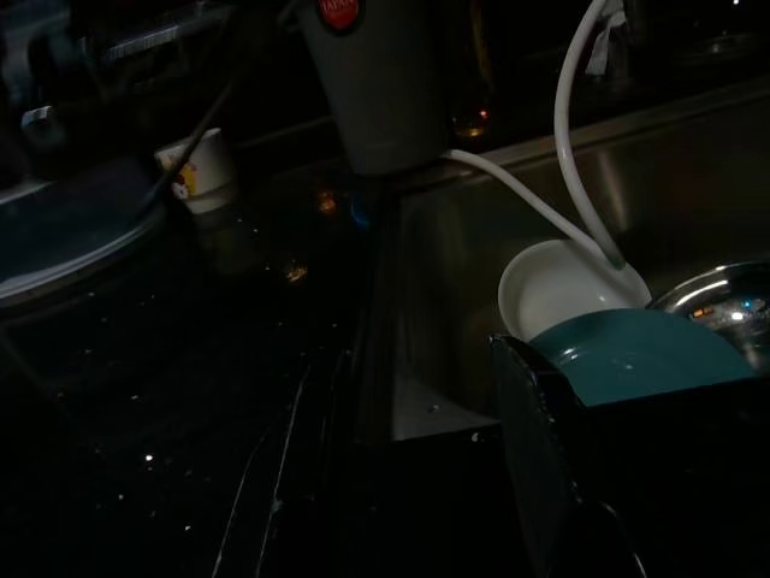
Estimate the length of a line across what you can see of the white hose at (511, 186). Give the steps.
Actual size: about 15.7 cm
Edges: (453, 149), (594, 240)
Size in pixels = sqrt((594 - 453)^2 + (240 - 149)^2) = 168 px
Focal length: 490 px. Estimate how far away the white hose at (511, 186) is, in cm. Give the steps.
Depth = focal length * actual size / size in pixels = 490 * 15.7 / 168 = 45.8 cm
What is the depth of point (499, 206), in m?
0.475
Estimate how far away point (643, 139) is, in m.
0.445
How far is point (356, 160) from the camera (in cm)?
49.9
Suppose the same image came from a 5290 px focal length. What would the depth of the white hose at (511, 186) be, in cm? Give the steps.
Depth = focal length * actual size / size in pixels = 5290 * 15.7 / 168 = 494.4 cm
